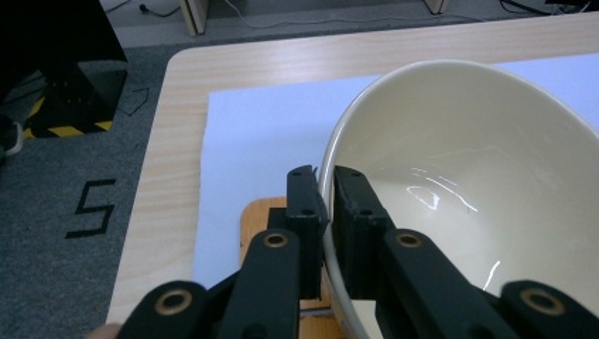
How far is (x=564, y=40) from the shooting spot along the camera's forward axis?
0.312m

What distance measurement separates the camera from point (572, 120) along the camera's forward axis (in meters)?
0.097

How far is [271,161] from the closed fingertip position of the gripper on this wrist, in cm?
10.5

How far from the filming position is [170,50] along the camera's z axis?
142.3 cm

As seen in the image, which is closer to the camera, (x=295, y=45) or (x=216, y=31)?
(x=295, y=45)

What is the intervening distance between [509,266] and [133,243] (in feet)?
0.691

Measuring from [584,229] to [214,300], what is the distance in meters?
0.113

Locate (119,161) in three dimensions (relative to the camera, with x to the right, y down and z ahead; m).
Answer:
(-0.618, -0.029, 1.050)

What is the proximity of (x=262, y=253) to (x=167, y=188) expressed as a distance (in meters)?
0.184

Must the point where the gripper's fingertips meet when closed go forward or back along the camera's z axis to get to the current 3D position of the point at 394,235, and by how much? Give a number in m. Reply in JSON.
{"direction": "back", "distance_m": 0.042}

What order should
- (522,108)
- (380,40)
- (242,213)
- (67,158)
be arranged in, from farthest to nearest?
1. (67,158)
2. (380,40)
3. (242,213)
4. (522,108)

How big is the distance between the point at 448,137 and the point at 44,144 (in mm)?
1400

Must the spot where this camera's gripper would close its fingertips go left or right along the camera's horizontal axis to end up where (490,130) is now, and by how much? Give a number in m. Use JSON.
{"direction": "right", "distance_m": 0.066}

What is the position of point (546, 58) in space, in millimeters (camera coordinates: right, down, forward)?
(217, -98, 267)

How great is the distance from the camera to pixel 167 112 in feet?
0.902

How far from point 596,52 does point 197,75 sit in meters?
0.391

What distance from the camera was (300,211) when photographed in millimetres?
78

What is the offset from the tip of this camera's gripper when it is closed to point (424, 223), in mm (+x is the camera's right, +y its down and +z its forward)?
(47, 17, 25)

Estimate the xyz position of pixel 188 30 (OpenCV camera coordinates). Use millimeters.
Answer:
(-549, -698, 1521)

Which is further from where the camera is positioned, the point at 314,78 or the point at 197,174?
the point at 314,78

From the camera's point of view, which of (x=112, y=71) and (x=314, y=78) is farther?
(x=112, y=71)

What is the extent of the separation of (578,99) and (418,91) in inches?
8.76

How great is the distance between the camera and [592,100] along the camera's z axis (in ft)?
0.771

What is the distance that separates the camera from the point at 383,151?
4.97 inches

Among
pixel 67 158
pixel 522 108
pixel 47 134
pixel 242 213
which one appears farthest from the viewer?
pixel 47 134

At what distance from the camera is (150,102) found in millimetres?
1219

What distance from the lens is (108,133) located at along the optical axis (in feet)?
3.710
